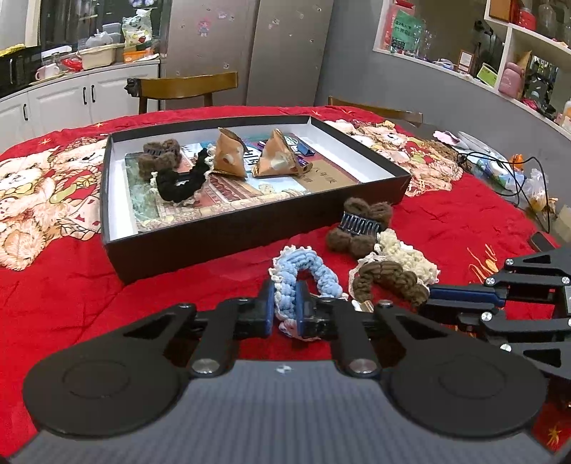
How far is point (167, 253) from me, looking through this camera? Point (167, 253) sits 17.3 centimeters from the camera.
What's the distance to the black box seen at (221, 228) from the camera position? The black box seen at (221, 228) appears at a camera distance of 18.6 centimeters.
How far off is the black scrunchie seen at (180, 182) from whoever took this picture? The black scrunchie seen at (180, 182) sits 23.6 centimeters from the camera.
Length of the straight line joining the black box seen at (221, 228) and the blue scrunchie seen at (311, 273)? The blue scrunchie seen at (311, 273) lies at a distance from the black box seen at (221, 228) of about 7.3 centimeters.
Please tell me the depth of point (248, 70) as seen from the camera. Relative to the camera, point (248, 70) sits at a depth of 125.0 centimeters.
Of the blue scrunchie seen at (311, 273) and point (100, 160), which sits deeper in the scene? Ranking the blue scrunchie seen at (311, 273) and point (100, 160) by depth, the farther comes out as point (100, 160).
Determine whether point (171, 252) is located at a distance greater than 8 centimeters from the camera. yes
